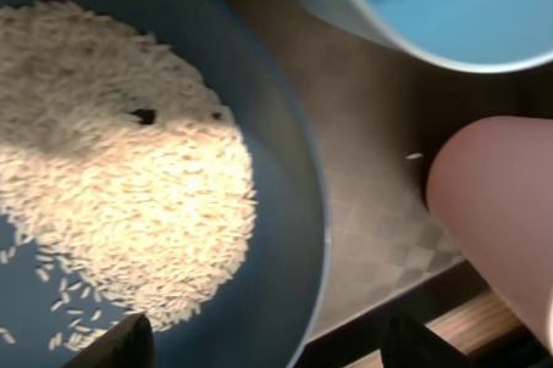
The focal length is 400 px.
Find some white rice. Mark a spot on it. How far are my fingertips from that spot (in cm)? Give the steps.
Where the fingertips would meet: pixel (263, 333), depth ≈ 9.5 cm
White rice: pixel (116, 187), depth ≈ 15.2 cm
Ahead = object depth − fingertip depth = 15.2 − 9.5 = 5.7 cm
Right of the fingertips ≈ -5.7 cm
Down from the fingertips ≈ -3.6 cm
Straight-line distance = √(ahead² + right² + down²) = √(5.7² + (-5.7)² + (-3.6)²) = 8.8 cm
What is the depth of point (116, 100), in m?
0.143
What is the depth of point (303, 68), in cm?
15.1
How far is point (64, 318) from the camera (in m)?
0.174
